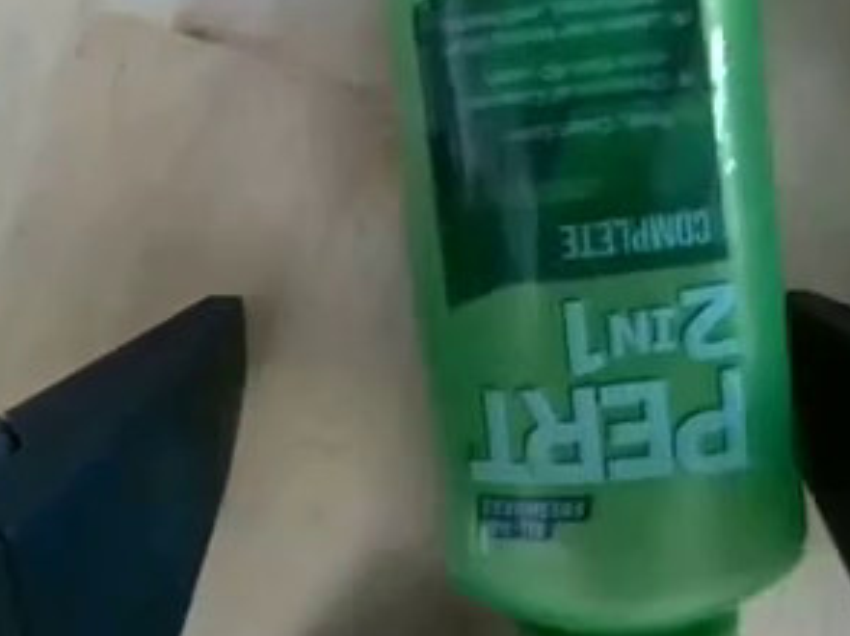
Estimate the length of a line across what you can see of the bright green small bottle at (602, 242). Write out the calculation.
Physical span ≈ 3.4 cm
Edges: (412, 258), (775, 229)
Span in pixels = √((775 - 412)² + (258 - 229)²) = 364 px
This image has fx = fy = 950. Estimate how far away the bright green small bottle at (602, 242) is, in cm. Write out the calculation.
Depth = focal length × physical span / span in pixels = 950 × 3.4 / 364 = 8.9 cm
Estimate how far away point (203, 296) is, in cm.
11.1
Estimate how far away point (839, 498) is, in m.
0.093
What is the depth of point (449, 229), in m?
0.087
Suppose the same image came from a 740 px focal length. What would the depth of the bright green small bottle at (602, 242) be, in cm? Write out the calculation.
Depth = focal length × physical span / span in pixels = 740 × 3.4 / 364 = 6.9 cm
